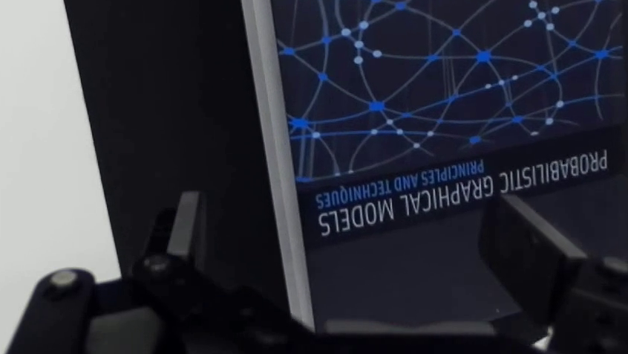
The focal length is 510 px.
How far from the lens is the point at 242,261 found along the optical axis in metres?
0.30

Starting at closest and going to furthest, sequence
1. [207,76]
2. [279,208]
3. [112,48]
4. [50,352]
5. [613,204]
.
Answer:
1. [50,352]
2. [112,48]
3. [207,76]
4. [279,208]
5. [613,204]

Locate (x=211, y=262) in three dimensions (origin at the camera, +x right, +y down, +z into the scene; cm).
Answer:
(-6.0, 5.0, 29.2)

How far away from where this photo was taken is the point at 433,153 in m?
0.27

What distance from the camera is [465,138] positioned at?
0.28m

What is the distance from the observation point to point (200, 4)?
0.26 meters

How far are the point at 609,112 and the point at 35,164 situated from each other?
12.55 inches

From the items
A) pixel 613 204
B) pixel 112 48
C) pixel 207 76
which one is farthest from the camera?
pixel 613 204

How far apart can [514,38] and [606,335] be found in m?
0.22

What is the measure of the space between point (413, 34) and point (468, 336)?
7.61 inches

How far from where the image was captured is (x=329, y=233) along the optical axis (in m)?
0.26

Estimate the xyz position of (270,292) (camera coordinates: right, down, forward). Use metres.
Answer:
(-0.027, 0.069, 0.310)

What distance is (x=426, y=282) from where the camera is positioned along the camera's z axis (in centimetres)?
28.5

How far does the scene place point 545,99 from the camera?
0.30 metres

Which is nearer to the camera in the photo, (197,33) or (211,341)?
(211,341)

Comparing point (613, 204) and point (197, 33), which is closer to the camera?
point (197, 33)

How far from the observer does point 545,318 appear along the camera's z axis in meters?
0.14

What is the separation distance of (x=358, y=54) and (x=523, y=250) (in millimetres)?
133

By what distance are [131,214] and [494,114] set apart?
202 mm

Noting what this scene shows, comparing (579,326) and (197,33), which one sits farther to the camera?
(197,33)

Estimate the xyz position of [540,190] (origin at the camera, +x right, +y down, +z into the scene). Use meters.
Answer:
(0.124, 0.007, 0.305)

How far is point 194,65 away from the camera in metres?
0.27

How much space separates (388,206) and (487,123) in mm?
71
